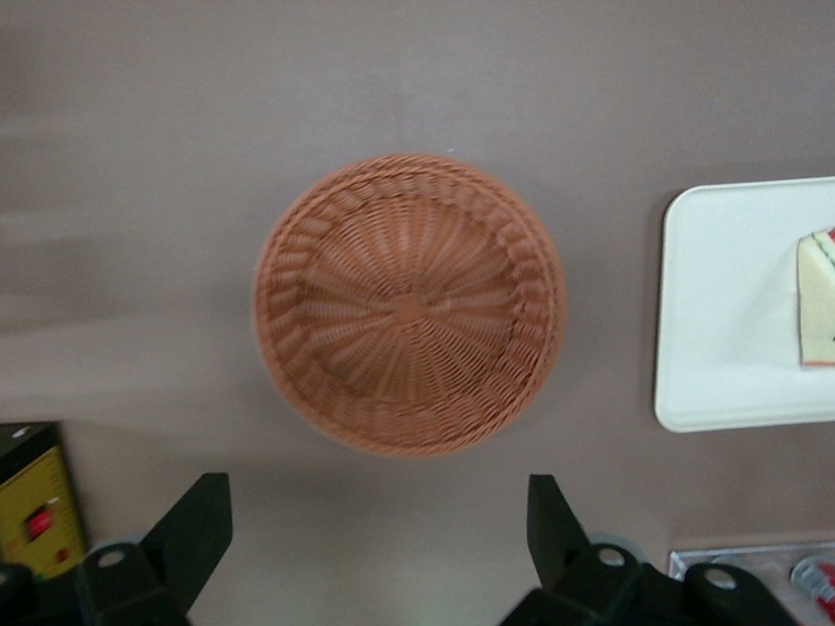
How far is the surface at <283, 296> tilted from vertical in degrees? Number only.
30
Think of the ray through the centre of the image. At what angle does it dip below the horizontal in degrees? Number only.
76
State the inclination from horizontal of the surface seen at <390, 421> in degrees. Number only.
54
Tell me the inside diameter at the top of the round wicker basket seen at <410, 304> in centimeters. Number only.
27.3
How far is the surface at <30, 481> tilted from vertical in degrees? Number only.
2
